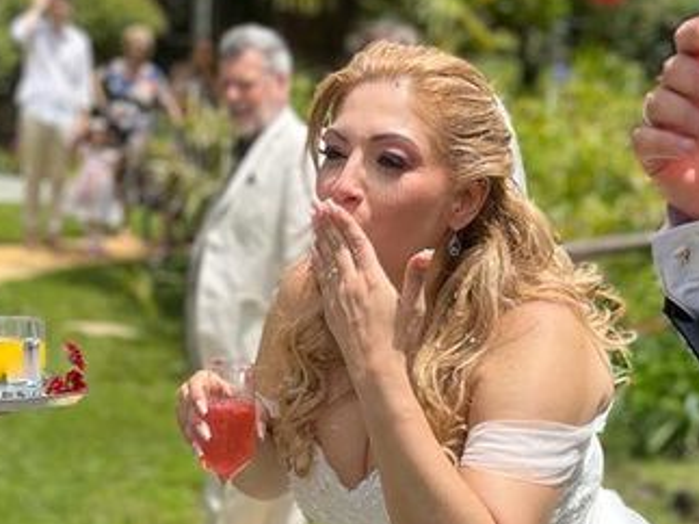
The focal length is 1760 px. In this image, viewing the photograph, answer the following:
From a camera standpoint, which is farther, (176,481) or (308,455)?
(176,481)

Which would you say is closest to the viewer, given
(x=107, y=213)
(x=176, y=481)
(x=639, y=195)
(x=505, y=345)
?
(x=505, y=345)

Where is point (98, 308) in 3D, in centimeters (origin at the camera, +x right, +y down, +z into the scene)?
(-177, 33, 1253)

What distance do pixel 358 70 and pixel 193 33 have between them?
2546cm

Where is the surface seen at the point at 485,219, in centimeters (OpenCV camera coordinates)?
(22, -7, 287)

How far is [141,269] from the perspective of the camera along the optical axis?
1355 centimetres

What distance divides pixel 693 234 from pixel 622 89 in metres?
12.0

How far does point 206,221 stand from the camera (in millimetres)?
6583

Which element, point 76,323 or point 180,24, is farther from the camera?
point 180,24

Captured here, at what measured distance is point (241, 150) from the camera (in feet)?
22.5

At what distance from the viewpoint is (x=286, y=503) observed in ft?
21.6

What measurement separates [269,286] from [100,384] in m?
4.04

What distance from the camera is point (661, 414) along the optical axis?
8809 mm

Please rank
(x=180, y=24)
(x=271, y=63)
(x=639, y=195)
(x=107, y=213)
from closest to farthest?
1. (x=271, y=63)
2. (x=639, y=195)
3. (x=107, y=213)
4. (x=180, y=24)

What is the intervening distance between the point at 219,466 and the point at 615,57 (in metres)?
14.7

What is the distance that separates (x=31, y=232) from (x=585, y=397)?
12.7 m

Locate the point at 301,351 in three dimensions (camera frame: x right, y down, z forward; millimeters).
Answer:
(-77, 146, 2872)

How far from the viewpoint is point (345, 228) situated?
96.9 inches

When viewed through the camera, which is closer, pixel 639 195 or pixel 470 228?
pixel 470 228

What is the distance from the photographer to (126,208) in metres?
15.9

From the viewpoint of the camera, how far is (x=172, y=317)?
12.4 metres

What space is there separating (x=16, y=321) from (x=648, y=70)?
1550cm

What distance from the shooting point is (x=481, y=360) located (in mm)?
2688
